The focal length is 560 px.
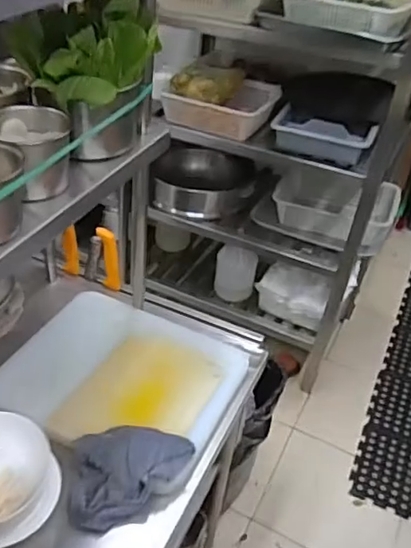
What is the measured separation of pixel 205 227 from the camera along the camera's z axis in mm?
2226

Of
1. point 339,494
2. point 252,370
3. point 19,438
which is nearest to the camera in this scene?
point 19,438

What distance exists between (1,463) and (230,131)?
1.298m

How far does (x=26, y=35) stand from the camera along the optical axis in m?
0.757

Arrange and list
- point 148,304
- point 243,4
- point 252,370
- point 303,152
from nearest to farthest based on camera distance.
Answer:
point 252,370 < point 148,304 < point 243,4 < point 303,152

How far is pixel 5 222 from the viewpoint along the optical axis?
2.191ft

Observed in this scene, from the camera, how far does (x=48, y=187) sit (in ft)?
2.511

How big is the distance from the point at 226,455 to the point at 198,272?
4.020ft

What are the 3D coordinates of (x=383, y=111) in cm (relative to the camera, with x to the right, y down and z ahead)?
(51.4, -47.2, 172.5)

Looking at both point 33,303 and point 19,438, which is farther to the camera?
point 33,303

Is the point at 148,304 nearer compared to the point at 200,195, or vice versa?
the point at 148,304

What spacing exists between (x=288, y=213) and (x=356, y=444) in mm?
891

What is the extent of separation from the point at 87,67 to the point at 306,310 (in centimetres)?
152.1

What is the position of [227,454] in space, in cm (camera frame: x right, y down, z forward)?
(5.0, 43.0, 133.3)

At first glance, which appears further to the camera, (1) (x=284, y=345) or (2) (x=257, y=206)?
(1) (x=284, y=345)

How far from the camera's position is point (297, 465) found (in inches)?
81.04

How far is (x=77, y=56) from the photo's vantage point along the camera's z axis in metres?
0.746

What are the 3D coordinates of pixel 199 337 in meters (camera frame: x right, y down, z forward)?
(-0.015, 0.134, 1.174)

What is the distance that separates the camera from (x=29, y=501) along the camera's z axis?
81.7 centimetres

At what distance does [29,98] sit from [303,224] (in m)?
1.396

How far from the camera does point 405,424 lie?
226.6 cm

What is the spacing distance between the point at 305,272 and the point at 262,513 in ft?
2.923

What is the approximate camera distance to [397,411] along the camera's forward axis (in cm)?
231.5
